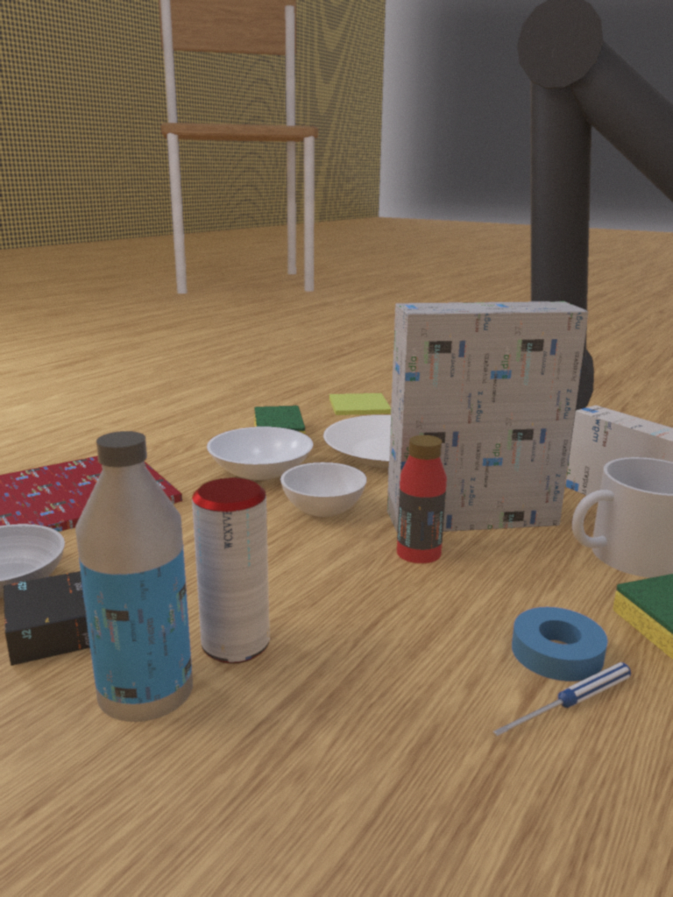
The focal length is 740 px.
**Question:** Need to know the nearer one: the bowl at (259, 451) or the box at (45, 618).
[1] the box
[2] the bowl
**Answer:** [1]

**Question:** Need to know the nearer one: the surface at (403, 518) or the surface at (594, 700).
[1] the surface at (403, 518)
[2] the surface at (594, 700)
**Answer:** [2]

**Question:** Need to know the nearer one: the bottle at (421, 502) or the surface at (109, 602).
[1] the surface at (109, 602)
[2] the bottle at (421, 502)
**Answer:** [1]

**Question:** Need to know the nearer one: the surface at (554, 520) or the surface at (483, 661).
[1] the surface at (483, 661)
[2] the surface at (554, 520)
**Answer:** [1]

**Question:** Need depth of the surface at (331, 510) from the camera.
[1] 0.770 meters
[2] 1.307 meters
**Answer:** [1]

